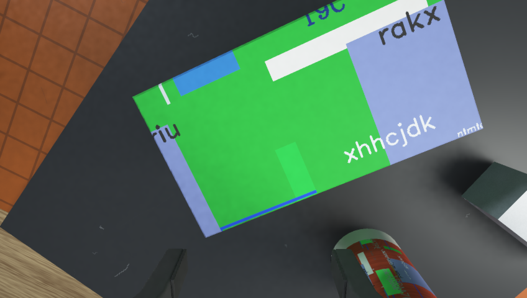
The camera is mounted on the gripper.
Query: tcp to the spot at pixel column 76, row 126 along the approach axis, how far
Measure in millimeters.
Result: around 89 millimeters
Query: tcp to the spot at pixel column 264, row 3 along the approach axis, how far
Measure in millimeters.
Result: around 86 millimeters
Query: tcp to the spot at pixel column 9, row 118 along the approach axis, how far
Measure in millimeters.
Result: around 93 millimeters
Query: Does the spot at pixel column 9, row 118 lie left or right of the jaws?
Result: left
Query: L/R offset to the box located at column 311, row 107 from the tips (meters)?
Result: 0.021 meters to the right
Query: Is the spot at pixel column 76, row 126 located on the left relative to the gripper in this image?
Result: yes
